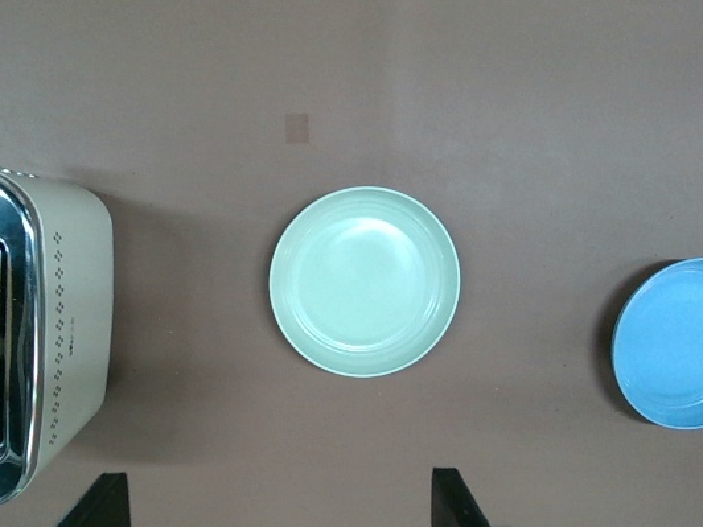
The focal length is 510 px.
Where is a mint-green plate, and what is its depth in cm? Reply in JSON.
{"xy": [366, 262], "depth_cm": 54.6}
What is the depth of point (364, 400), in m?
0.573
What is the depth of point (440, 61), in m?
0.534
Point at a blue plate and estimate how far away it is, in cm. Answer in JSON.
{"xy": [674, 334], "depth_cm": 58.1}
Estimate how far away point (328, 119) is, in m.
0.532
